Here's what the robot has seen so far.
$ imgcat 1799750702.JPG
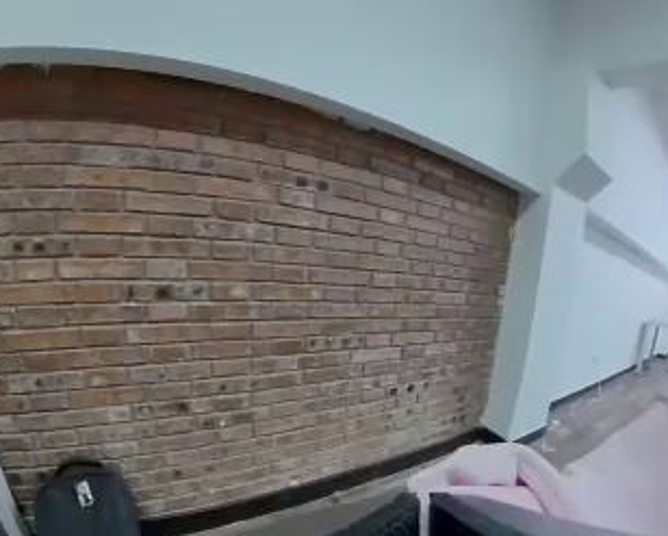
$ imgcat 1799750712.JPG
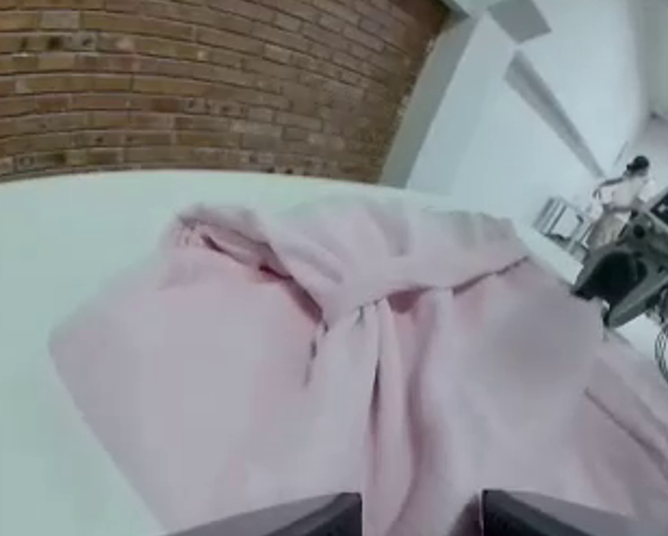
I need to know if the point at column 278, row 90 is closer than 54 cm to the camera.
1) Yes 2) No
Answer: 2)
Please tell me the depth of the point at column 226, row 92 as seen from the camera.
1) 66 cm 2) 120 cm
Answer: 2)
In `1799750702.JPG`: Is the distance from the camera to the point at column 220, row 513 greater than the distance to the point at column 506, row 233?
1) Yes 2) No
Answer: 2)
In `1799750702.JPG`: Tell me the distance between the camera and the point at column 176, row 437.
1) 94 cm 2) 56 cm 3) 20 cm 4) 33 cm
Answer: 1)
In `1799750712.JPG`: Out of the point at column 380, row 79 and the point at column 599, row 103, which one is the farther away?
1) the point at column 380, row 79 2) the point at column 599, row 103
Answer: 2)
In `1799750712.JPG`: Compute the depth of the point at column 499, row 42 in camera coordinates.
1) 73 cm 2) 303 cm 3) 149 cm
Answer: 3)
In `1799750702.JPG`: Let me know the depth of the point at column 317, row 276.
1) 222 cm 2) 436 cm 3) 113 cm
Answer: 3)
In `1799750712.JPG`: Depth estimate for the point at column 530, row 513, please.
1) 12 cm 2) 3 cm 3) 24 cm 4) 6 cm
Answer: 4)
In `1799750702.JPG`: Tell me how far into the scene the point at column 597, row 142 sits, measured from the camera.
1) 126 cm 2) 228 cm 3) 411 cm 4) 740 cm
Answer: 1)
